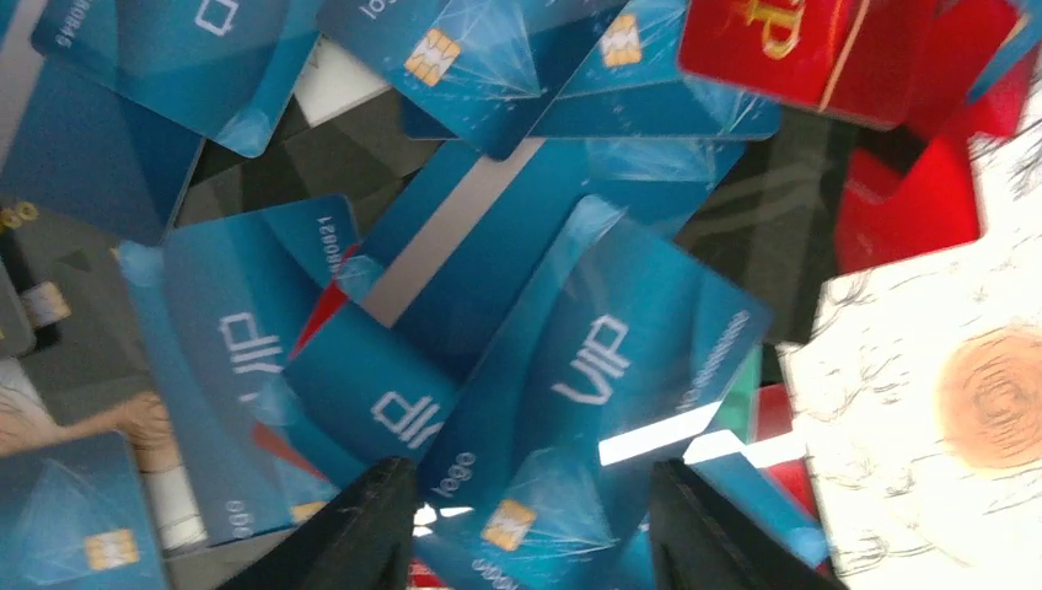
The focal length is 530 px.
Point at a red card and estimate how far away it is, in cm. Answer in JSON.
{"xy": [826, 54], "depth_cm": 11.8}
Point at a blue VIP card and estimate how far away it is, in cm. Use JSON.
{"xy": [78, 534], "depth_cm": 12.4}
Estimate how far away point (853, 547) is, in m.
0.139
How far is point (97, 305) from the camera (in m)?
0.121
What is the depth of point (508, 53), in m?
0.117
